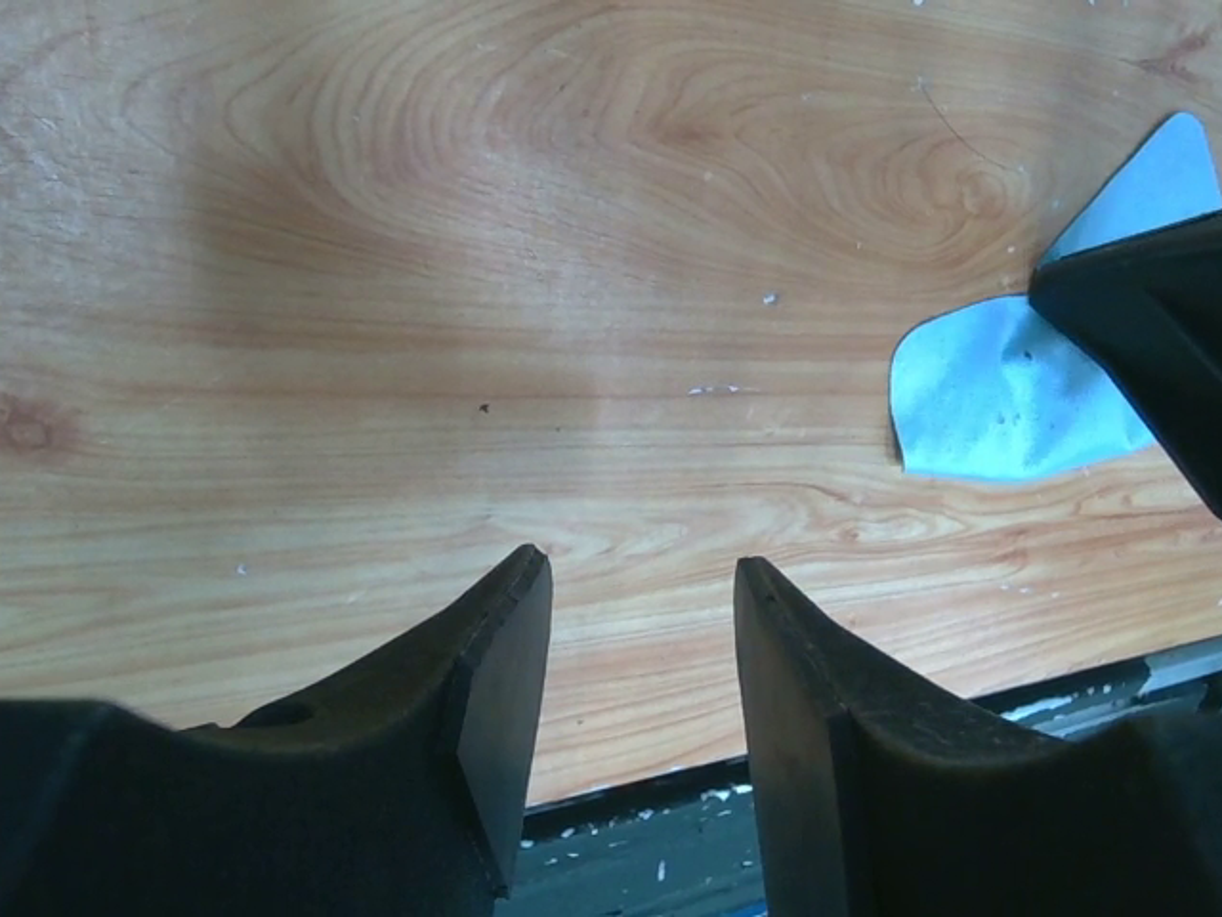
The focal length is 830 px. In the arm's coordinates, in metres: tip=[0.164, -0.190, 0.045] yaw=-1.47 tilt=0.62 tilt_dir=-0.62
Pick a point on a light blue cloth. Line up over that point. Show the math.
Light blue cloth: pixel (1012, 411)
Where the gripper would land: (564, 483)
Offset right in the picture: about 0.129 m
Offset up in the picture: about 0.001 m
Picture right, in the arm's axes = (cos(yaw), sin(yaw)) = (cos(-1.47), sin(-1.47)) = (0.101, -0.995)
Picture up, in the arm's axes = (-sin(yaw), cos(yaw)) = (0.995, 0.101)
Move = offset right * picture right + offset up * picture up = 0.129 * (0.101, -0.995) + 0.001 * (0.995, 0.101) = (0.014, -0.128) m
Goal = tip + move = (0.164, -0.190) + (0.014, -0.128) = (0.178, -0.318) m
Distance to move = sqrt(0.014^2 + (-0.128)^2) = 0.129 m
Lined up before the move (within 0.02 m)? 0.129 >= 0.02, so no
